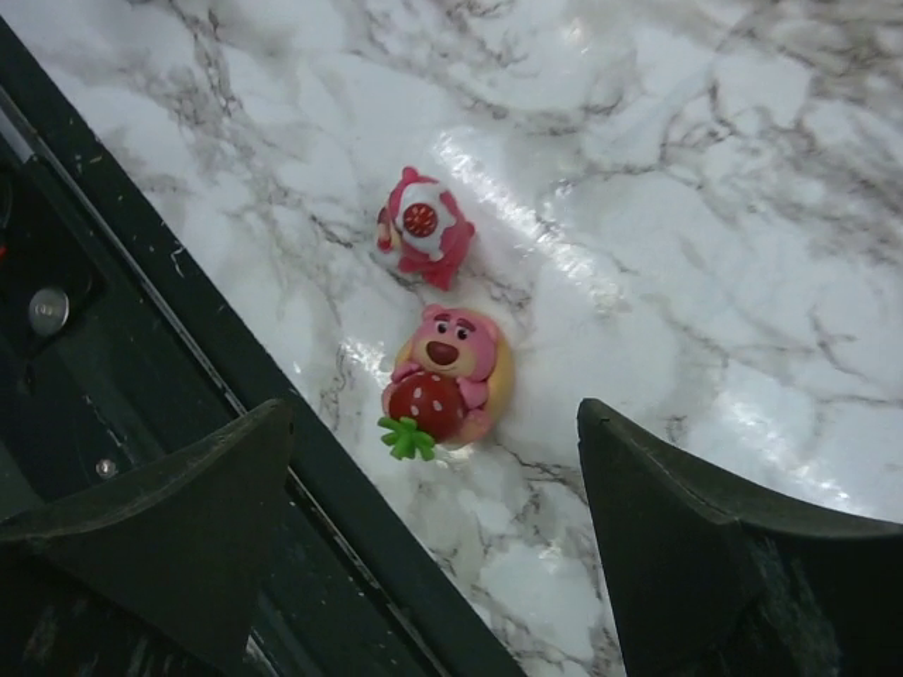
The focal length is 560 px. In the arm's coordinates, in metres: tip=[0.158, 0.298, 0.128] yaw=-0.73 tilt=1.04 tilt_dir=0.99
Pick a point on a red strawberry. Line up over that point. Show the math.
Red strawberry: at (425, 402)
Spot straight below the gripper: (497, 419)
Error right in the image ≈ -0.021 m
Error up in the image ≈ 0.005 m
Image right, in the arm's axes = (cos(yaw), sin(yaw)) = (cos(-0.73), sin(-0.73)) = (0.745, -0.667)
Image up, in the arm's axes = (-sin(yaw), cos(yaw)) = (0.667, 0.745)
Move = error right × image right + error up × image up = -0.021 × (0.745, -0.667) + 0.005 × (0.667, 0.745) = (-0.012, 0.018) m
New position = tip + move = (0.158, 0.298) + (-0.012, 0.018) = (0.146, 0.316) m
Length of the move = √((-0.012)² + 0.018²) = 0.022 m
Lined up already (within 0.02 m)? 0.022 ≥ 0.02, so no
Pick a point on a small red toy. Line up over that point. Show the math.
Small red toy: at (425, 233)
Spot straight below the gripper: (497, 419)
Error right in the image ≈ -0.018 m
Error up in the image ≈ 0.070 m
Image right, in the arm's axes = (cos(yaw), sin(yaw)) = (cos(-0.73), sin(-0.73)) = (0.745, -0.667)
Image up, in the arm's axes = (-sin(yaw), cos(yaw)) = (0.667, 0.745)
Move = error right × image right + error up × image up = -0.018 × (0.745, -0.667) + 0.070 × (0.667, 0.745) = (0.033, 0.064) m
New position = tip + move = (0.158, 0.298) + (0.033, 0.064) = (0.191, 0.362) m
Length of the move = √(0.033² + 0.064²) = 0.072 m
Lined up already (within 0.02 m)? 0.072 ≥ 0.02, so no
